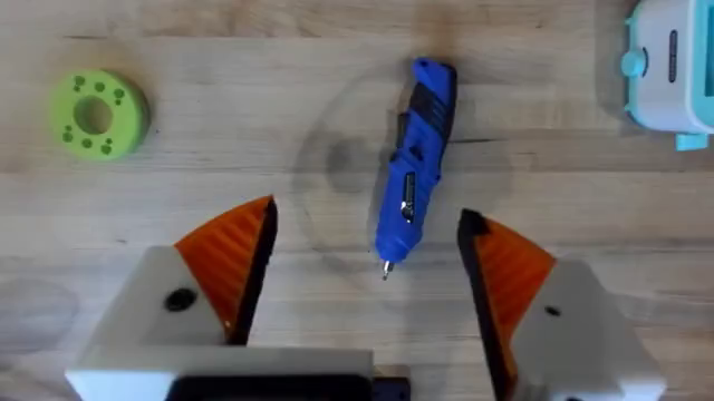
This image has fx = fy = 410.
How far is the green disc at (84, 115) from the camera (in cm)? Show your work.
True size: about 9.1 cm
Opposite edges: (50, 115), (147, 115)
Apparent size = 147 - 50 = 97 px
Depth = focal length * true size / apparent size = 410 * 9.1 / 97 = 38.5 cm
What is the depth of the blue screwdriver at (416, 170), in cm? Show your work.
True size: about 5.1 cm
Opposite edges: (390, 165), (440, 176)
Apparent size = sqrt((440 - 390)^2 + (176 - 165)^2) = 51 px
Depth = focal length * true size / apparent size = 410 * 5.1 / 51 = 41.0 cm
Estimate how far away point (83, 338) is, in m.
0.46
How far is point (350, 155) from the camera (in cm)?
43.0
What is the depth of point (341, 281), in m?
0.46
